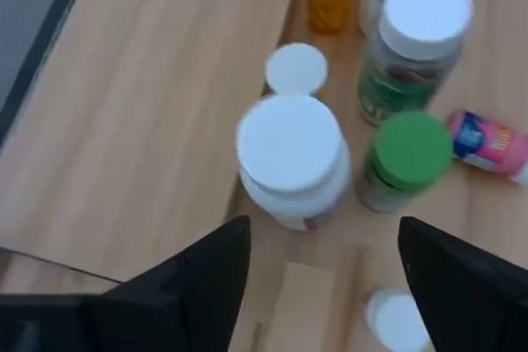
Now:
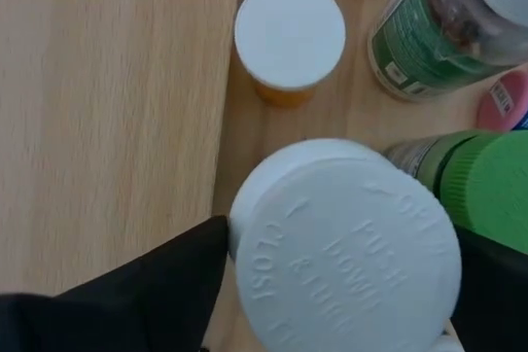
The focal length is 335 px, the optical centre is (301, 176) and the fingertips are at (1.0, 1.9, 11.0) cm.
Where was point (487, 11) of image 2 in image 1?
[396, 56]
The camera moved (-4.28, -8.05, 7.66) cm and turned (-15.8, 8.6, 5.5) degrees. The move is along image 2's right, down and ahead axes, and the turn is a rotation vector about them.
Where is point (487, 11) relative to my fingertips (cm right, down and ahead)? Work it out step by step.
Match in image 1: (396, 56)
Lens distortion: small
Without the rotation = (396, 56) rotated by (15.8, -8.6, -5.5) degrees = (336, -65)
Disparity in x = 336 - 487 = -151 px
Pixels from centre = 336 - 301 = 35 px
Depth = (focal length × move right - pixels from centre × move ahead) / disparity = (335 × (-4.28) - 35 × 7.66) / (-151) = (-1433.8 - 268.1) / (-151) = -1701.9 / (-151) = 11.3 cm
Right of the camera = (x - centre x) × depth / focal length = (487 - 301) × 11.3 / 335 = 6.3 cm
Down from the camera = (y - centre y) × depth / focal length = (11 - 176) × 11.3 / 335 = -5.6 cm
Offset = (right, down, depth) - fingertips = (6.3, -5.6, 11.3) - (1.0, 1.9, 11.0) = (5.3, -7.5, 0.3) cm
Between the fingers? no
